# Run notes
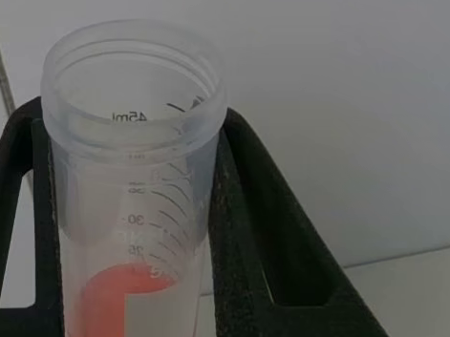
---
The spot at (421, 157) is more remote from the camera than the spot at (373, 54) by 2.1 in.
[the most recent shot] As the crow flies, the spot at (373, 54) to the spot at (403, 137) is 2.4 in.
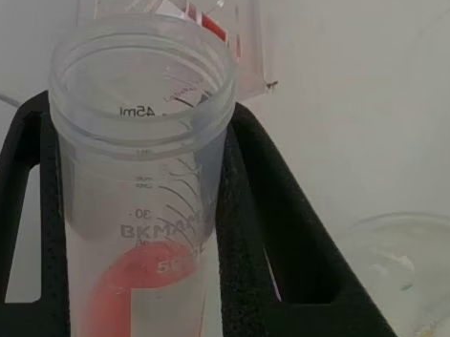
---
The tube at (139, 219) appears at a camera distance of 4.6 in.
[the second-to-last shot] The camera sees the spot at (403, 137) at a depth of 14.7 in.
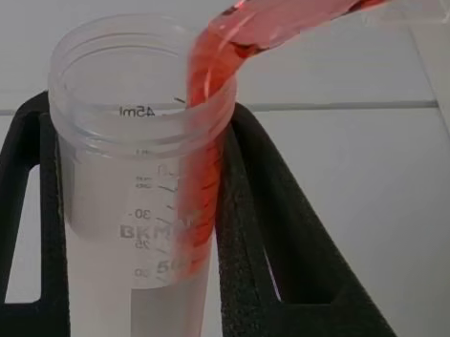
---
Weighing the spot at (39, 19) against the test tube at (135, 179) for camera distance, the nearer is the test tube at (135, 179).
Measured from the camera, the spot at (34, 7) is 17.8 in away.
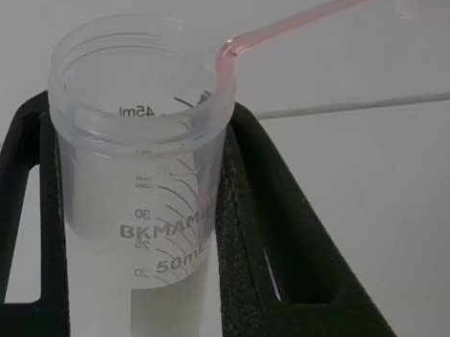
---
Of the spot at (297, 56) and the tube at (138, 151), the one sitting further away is the spot at (297, 56).
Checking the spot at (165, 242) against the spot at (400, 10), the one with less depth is the spot at (165, 242).
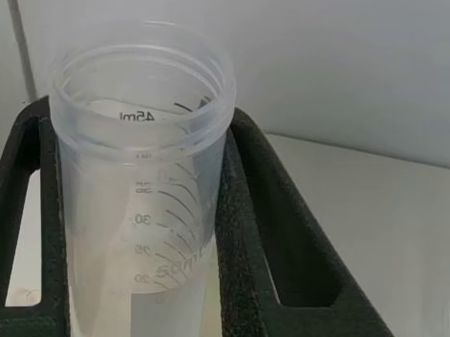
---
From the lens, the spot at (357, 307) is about 3.3 in away.
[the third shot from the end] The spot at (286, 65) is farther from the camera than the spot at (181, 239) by 12.8 in.
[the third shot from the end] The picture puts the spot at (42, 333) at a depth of 2.9 in.
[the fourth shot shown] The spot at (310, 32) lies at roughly 18.1 in from the camera.
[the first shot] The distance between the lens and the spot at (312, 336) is 3.1 in.
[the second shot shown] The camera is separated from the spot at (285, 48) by 15.5 in.
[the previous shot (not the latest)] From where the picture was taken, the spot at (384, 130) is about 16.3 in away.
